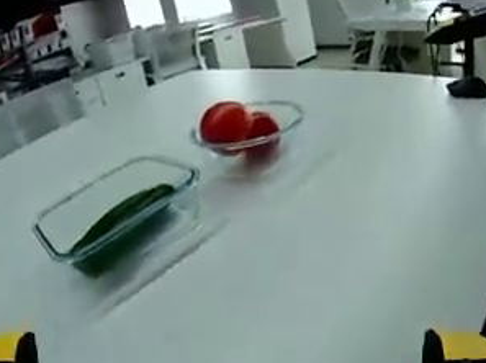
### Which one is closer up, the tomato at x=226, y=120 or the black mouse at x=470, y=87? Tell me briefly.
Should be the tomato.

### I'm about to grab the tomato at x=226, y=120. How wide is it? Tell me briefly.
Close to 6.6 cm.

